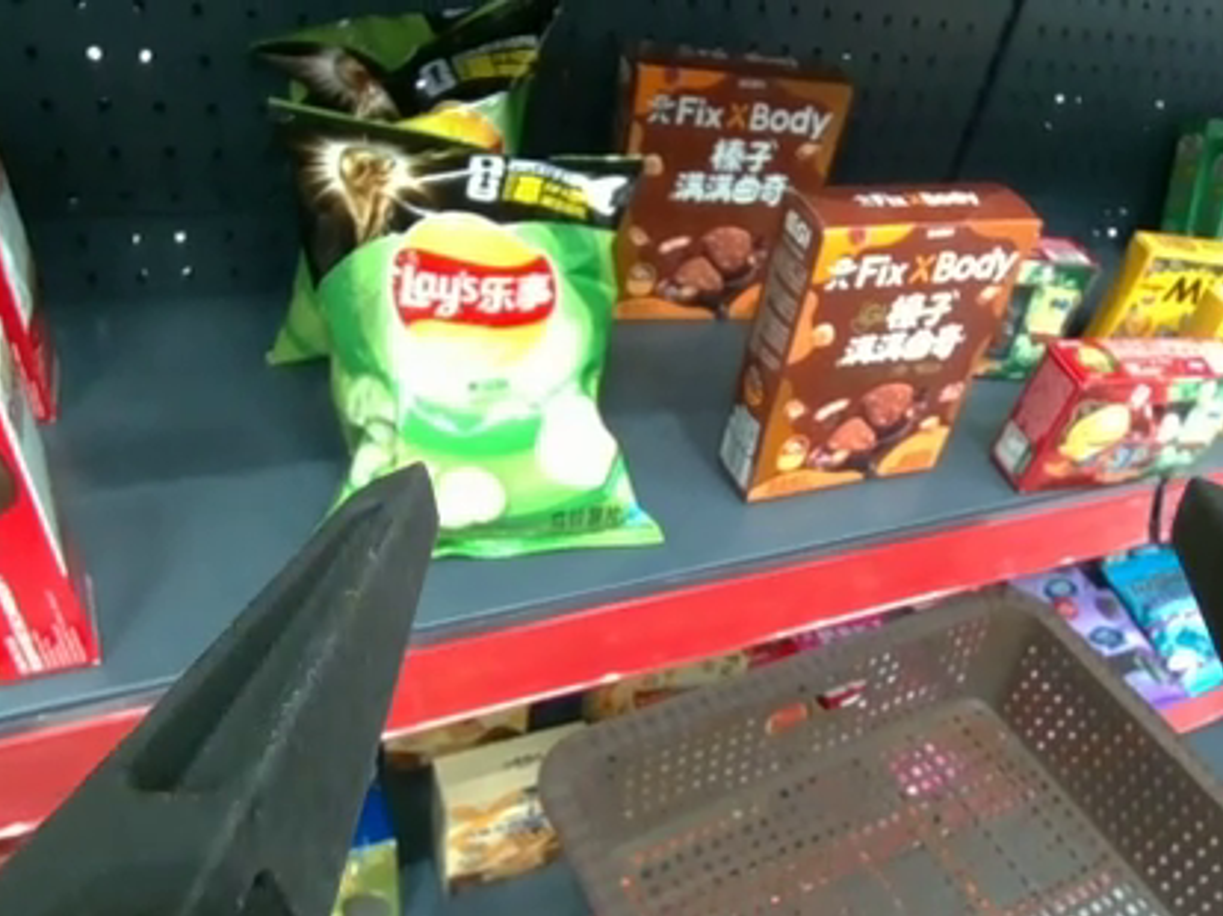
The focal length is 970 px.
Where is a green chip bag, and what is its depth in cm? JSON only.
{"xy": [462, 237], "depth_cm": 45.8}
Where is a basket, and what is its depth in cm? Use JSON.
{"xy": [940, 858], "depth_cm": 59.1}
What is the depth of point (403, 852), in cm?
82.3
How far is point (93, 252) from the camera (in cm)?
54.4
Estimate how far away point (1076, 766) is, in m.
0.627
